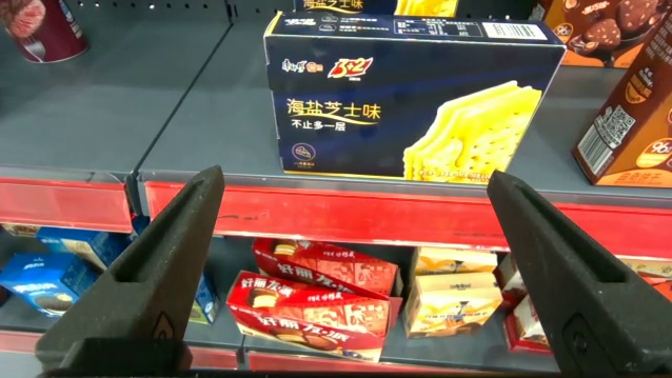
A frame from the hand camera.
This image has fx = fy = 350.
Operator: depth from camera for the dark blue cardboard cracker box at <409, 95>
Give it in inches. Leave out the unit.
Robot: 7.7
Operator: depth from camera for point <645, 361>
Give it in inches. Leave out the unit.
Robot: 2.4
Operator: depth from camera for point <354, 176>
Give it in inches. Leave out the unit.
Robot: 9.6
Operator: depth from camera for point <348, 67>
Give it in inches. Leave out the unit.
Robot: 7.4
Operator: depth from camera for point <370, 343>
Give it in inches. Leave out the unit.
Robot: 19.1
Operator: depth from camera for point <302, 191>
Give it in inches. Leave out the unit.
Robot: 9.5
